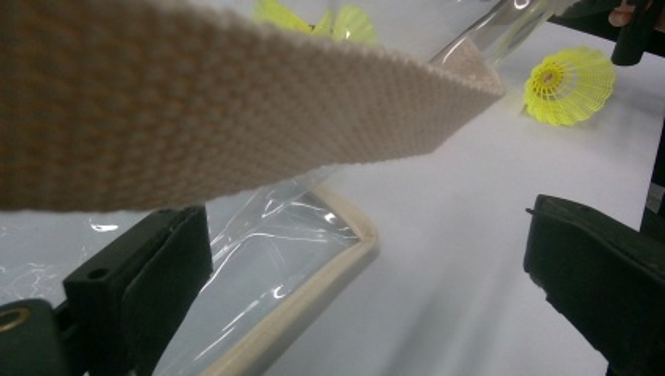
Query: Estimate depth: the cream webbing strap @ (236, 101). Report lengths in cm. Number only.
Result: 3.4
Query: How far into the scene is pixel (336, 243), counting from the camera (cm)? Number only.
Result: 17.4
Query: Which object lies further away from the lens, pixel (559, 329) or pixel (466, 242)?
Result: pixel (466, 242)
